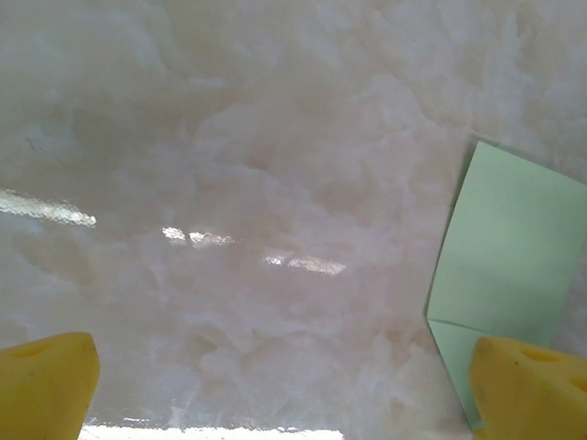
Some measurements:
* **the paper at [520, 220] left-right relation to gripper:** right
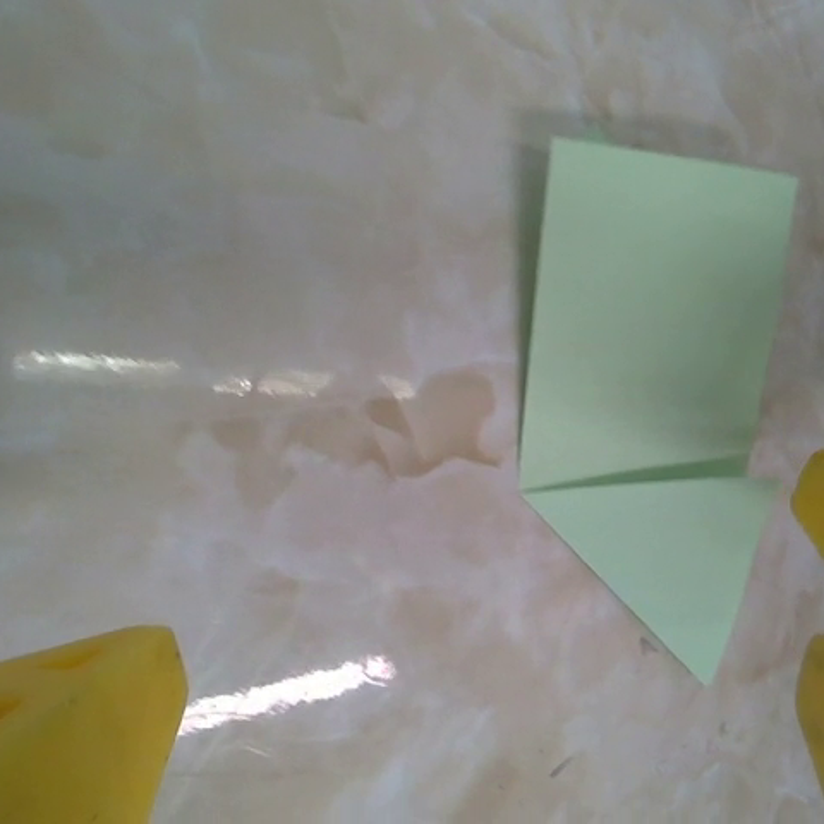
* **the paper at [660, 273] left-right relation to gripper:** right
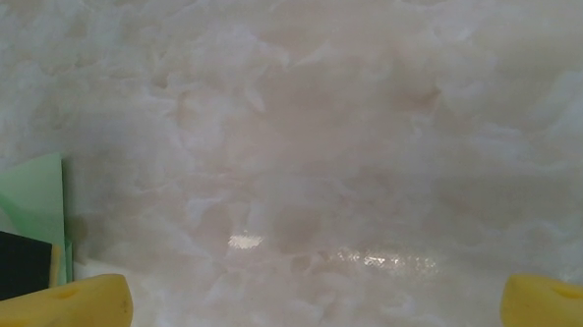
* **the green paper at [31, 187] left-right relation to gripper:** left
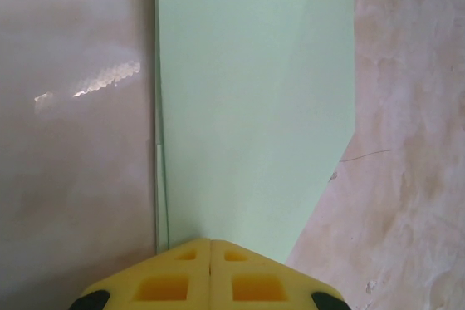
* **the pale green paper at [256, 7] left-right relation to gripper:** right
